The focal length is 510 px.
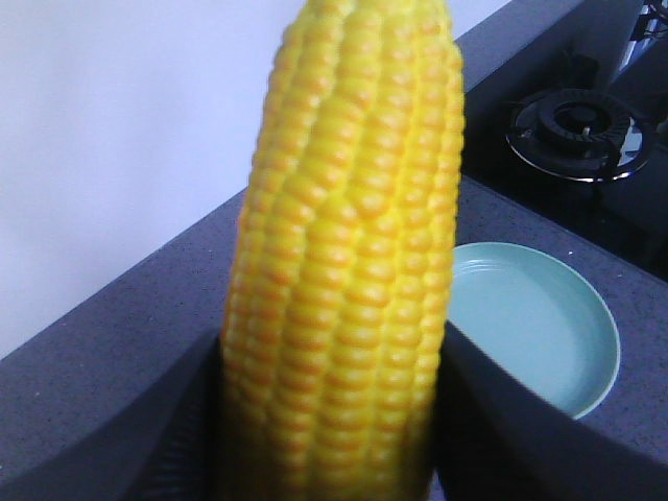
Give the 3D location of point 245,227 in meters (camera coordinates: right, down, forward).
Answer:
(-0.015, -0.001, 0.100)

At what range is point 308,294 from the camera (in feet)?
0.300

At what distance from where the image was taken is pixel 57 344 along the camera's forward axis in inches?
21.62

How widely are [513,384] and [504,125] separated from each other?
67.4 cm

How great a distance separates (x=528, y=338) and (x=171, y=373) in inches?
18.48

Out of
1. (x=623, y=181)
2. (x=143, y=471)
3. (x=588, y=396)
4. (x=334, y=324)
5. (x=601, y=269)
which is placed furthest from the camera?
(x=623, y=181)

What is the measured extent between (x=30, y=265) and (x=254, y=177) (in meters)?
0.514

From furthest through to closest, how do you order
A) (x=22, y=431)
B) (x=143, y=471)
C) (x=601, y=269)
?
(x=601, y=269) > (x=22, y=431) > (x=143, y=471)

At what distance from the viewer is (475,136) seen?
70.5 centimetres

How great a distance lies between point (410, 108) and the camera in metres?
0.094

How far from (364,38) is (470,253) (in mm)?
489

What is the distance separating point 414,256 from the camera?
0.096m

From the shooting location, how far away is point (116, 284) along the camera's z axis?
1.944 ft

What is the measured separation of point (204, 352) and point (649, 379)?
496 mm

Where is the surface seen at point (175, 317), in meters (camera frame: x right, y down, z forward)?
(-0.156, 0.094, 0.555)

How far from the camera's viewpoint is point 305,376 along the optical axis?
0.303ft

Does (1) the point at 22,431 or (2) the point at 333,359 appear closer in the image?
(2) the point at 333,359

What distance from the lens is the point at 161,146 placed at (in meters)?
0.558

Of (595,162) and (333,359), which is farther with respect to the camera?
(595,162)

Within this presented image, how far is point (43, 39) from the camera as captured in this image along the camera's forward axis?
43.5 centimetres

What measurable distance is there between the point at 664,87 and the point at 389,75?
833 millimetres

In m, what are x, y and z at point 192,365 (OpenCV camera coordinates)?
(-0.025, 0.026, 0.101)

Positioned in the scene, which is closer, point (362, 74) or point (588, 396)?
point (362, 74)
